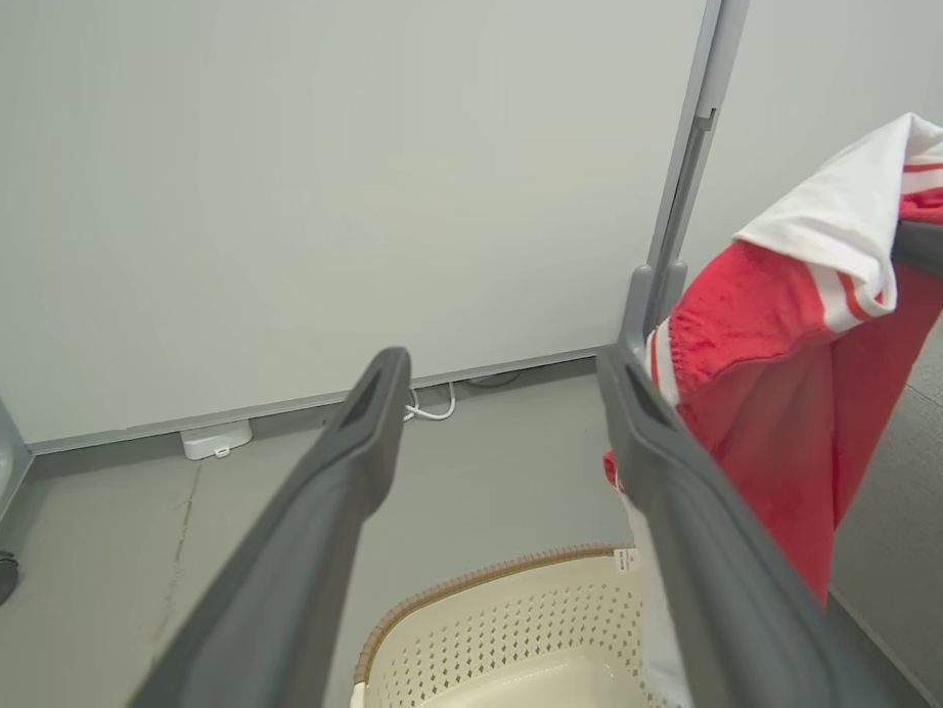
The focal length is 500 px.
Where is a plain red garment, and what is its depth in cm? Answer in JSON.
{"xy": [786, 343], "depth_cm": 17.9}
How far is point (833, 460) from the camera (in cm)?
23.2
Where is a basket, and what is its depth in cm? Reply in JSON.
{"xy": [517, 634], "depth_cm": 51.1}
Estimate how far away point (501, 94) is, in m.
0.66
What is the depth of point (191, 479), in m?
0.72
